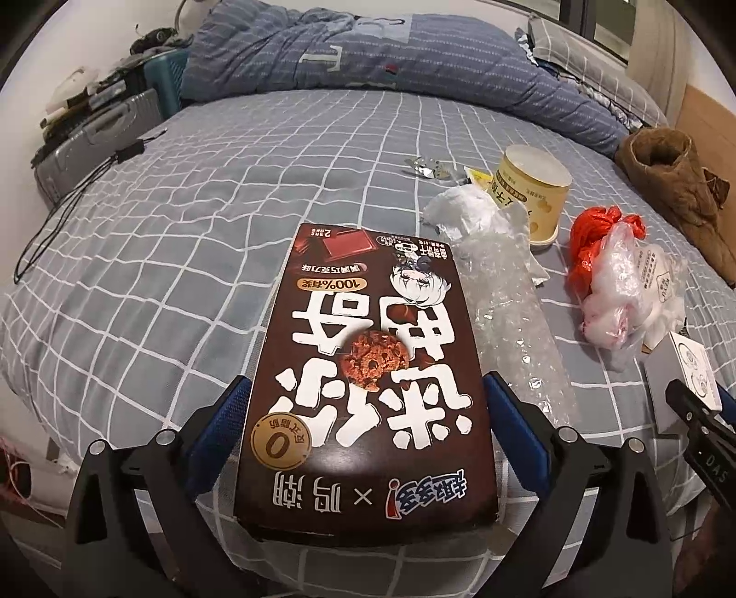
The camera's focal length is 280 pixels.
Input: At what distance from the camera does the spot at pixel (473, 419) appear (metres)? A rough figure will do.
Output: I'd estimate 0.09 metres.
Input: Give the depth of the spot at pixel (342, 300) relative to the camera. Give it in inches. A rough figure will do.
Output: Depth: 5 inches.
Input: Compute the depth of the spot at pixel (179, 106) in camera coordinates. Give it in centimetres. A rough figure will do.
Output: Looks like 62 centimetres.
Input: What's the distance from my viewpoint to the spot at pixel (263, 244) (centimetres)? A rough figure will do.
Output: It's roughly 21 centimetres from the lens.
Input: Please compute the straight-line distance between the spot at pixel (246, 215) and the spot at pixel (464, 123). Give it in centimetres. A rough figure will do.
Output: Somewhere around 52 centimetres.
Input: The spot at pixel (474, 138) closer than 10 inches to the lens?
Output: No
